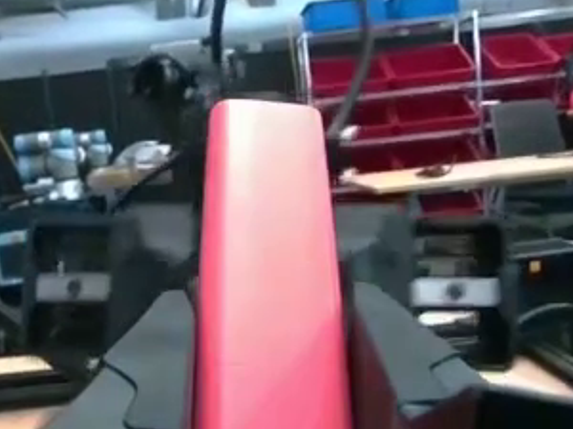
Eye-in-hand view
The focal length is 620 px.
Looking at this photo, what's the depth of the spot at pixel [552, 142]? Its depth is about 157.9 in.
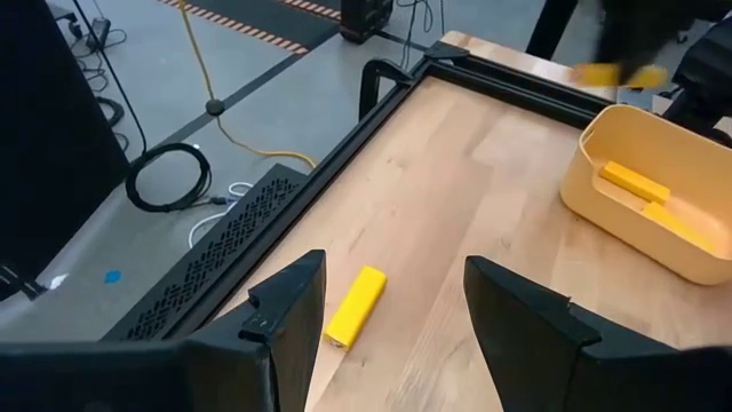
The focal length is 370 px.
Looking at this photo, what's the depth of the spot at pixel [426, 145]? Its depth is about 19.1 in.
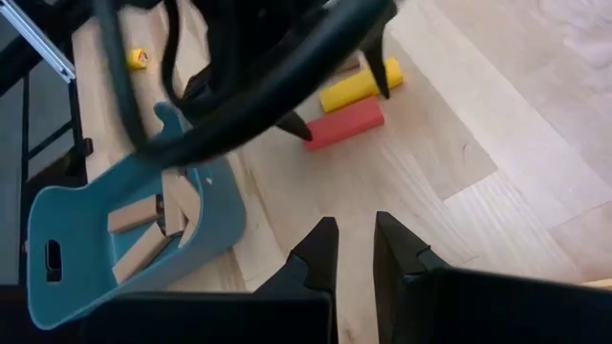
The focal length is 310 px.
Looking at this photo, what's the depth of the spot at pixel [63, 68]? Its depth is about 19.9 in.
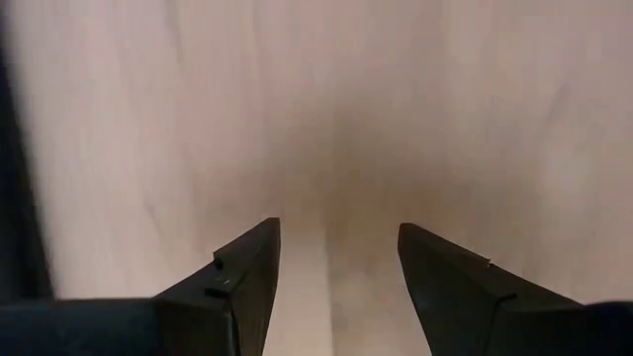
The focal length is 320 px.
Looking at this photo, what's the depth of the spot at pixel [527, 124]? Its depth is about 4.3 in.
